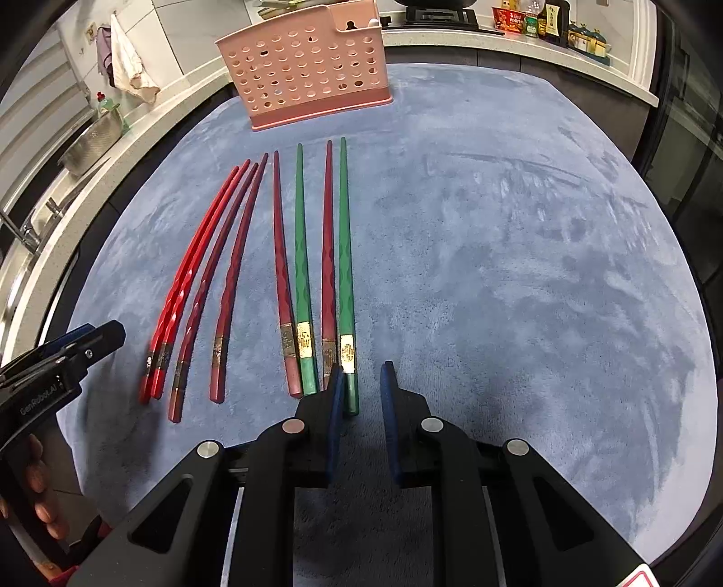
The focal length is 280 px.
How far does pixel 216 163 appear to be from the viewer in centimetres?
27.5

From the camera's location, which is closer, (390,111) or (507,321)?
(507,321)

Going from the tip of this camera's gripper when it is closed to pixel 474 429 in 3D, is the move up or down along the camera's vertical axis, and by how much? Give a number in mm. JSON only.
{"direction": "down", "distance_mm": 20}

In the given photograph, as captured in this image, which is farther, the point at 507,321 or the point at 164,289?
the point at 164,289

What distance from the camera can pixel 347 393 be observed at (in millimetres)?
127

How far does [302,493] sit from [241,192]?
23.5 centimetres

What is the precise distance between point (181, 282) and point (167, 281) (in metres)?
0.021

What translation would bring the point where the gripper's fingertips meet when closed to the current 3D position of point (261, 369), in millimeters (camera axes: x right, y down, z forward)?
(-56, -1, 14)

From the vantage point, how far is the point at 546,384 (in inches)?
4.41

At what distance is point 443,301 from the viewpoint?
0.144 metres

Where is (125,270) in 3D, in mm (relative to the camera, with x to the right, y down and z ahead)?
(-254, -36, 218)

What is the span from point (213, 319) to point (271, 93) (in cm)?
27.6

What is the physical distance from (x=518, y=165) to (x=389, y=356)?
191 mm

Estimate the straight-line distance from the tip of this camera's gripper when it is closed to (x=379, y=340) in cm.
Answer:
2.2

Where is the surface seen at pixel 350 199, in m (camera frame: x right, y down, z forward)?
(-0.009, -0.075, 0.194)

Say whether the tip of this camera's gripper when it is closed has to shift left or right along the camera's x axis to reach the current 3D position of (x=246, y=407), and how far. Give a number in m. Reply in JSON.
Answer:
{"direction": "left", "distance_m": 0.064}

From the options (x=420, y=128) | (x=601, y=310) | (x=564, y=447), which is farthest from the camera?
(x=420, y=128)

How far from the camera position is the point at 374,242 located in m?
0.171

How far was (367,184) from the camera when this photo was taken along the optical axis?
0.199 meters

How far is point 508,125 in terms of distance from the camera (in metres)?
0.223

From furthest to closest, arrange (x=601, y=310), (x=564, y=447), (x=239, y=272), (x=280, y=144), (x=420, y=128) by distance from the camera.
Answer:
1. (x=280, y=144)
2. (x=420, y=128)
3. (x=239, y=272)
4. (x=601, y=310)
5. (x=564, y=447)

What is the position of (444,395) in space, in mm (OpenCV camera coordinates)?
(38, 43, 121)

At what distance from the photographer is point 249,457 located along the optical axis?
6.2 centimetres

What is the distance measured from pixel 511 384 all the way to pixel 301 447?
9.9cm

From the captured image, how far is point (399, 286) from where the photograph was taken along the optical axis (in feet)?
0.502

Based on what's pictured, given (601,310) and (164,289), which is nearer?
(601,310)

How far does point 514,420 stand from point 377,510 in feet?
0.246
